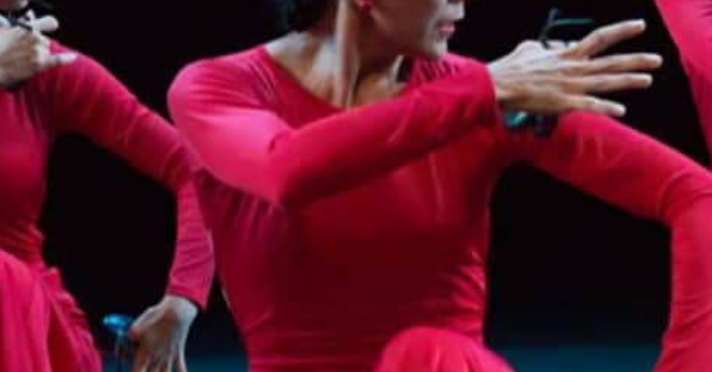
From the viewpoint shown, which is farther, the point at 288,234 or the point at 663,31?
the point at 663,31

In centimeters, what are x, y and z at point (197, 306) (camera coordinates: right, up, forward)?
(-22, -17, 557)

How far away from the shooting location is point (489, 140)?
4.12m

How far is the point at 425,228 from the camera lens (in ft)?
13.6

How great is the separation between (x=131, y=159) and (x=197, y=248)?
0.85 feet

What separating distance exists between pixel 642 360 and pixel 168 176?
13.7 ft

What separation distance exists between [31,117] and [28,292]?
0.43 metres

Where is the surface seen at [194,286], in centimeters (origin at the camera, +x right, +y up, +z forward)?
(-22, -14, 551)

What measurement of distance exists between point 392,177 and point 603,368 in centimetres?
542

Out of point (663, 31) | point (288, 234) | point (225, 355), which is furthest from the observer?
point (663, 31)

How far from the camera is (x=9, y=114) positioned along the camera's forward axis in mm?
5819

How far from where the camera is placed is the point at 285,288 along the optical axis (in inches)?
167

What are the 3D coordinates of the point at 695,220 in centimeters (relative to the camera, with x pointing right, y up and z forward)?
(32, -3, 379)

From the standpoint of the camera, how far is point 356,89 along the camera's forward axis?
4.36 metres

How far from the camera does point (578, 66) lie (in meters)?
3.80

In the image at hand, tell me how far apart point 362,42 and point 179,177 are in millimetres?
1376

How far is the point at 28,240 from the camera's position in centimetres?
593

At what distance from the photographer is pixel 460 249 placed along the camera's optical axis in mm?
4207

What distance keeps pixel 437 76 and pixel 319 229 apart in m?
0.33

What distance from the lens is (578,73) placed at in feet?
12.5

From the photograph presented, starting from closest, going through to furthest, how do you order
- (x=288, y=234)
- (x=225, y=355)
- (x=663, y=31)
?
(x=288, y=234)
(x=225, y=355)
(x=663, y=31)
